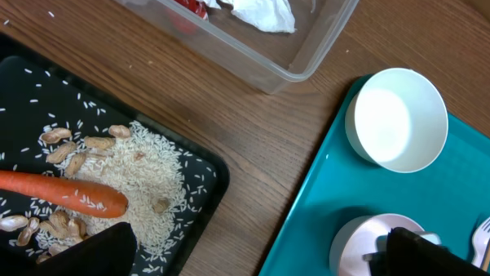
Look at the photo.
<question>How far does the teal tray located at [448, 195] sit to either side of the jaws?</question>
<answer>10.1 inches right</answer>
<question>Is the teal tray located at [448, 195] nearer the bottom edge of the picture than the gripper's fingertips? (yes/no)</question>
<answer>No</answer>
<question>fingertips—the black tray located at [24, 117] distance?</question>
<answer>Approx. 11.8 inches</answer>
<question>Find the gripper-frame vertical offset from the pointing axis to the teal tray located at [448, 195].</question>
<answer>5.9 inches down</answer>
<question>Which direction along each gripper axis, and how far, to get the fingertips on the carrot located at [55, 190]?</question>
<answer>7.8 inches left; 3.1 inches down; 5.3 inches forward</answer>
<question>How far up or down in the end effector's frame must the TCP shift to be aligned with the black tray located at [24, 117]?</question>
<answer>0.8 inches down</answer>
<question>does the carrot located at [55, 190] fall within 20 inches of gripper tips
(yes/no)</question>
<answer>Yes</answer>
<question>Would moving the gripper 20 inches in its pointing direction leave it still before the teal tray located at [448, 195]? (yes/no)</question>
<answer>No</answer>
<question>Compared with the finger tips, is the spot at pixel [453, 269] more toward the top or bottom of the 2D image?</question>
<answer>Bottom</answer>
